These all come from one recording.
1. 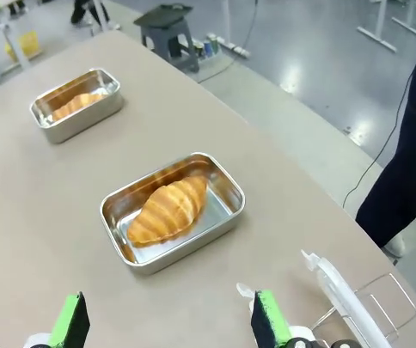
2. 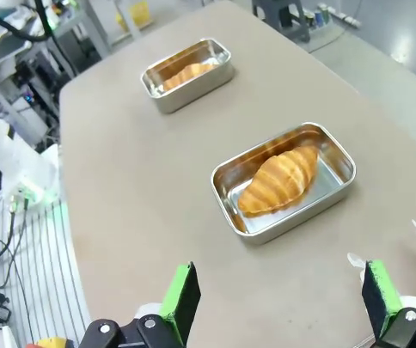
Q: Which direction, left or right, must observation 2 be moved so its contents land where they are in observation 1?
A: Left
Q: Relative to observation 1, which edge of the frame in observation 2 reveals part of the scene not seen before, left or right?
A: Left
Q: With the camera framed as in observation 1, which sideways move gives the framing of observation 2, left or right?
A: Left
